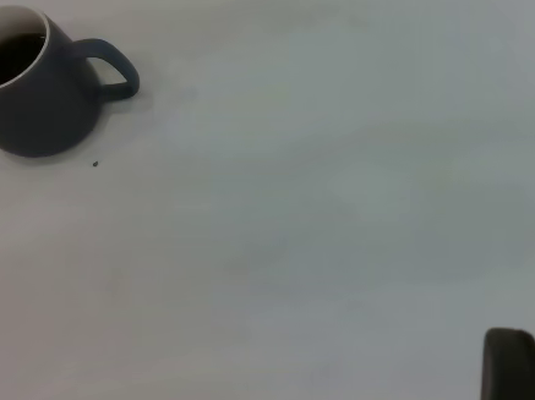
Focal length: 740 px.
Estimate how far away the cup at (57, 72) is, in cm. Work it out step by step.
Real size ≈ 9.7 cm
Edges: (57, 26), (57, 153)
Size in the image = 153 - 26 = 127 px
Distance from the camera = focal length · real size / size in the image = 740 · 9.7 / 127 = 56.5 cm
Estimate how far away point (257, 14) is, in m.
0.61
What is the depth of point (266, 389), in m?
0.47
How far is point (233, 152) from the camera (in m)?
0.55
